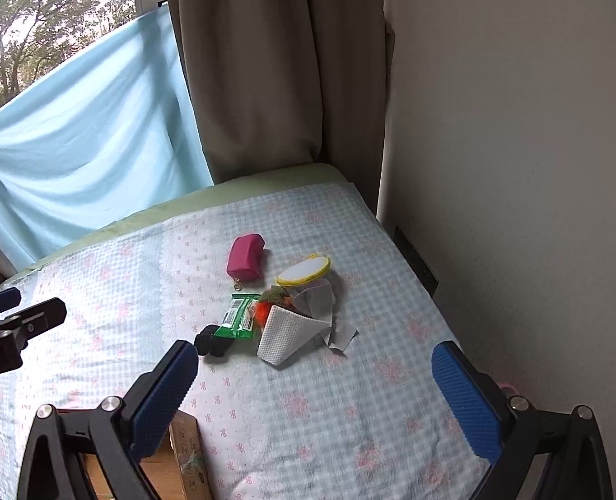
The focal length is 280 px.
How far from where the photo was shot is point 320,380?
43.0 cm

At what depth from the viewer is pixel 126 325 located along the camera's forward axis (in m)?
0.521

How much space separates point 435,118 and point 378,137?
0.885ft

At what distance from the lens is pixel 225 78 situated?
0.618 meters

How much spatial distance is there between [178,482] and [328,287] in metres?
0.457

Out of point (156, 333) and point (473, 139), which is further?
point (156, 333)

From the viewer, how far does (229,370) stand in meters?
0.454

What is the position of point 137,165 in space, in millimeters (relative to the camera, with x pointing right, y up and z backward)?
(-663, 335, -892)

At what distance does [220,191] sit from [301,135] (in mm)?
298

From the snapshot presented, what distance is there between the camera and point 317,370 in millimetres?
442

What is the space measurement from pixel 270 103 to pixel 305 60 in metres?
0.158

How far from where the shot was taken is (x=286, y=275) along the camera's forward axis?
1.758ft

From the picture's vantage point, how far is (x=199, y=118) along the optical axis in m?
0.695

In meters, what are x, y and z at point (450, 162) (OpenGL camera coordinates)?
(0.330, 0.208, -0.562)

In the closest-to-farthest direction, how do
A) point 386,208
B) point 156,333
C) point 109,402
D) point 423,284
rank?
point 109,402 < point 156,333 < point 423,284 < point 386,208

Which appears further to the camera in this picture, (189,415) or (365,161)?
(365,161)

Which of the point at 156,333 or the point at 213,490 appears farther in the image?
the point at 156,333

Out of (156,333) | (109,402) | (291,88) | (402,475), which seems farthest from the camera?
(291,88)

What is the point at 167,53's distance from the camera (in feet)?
2.158

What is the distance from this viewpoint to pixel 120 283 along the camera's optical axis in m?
0.600

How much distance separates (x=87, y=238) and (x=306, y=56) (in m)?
0.902

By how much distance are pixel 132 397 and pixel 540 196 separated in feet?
1.799

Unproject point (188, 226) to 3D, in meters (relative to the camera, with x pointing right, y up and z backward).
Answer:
(-0.327, 0.068, -0.708)
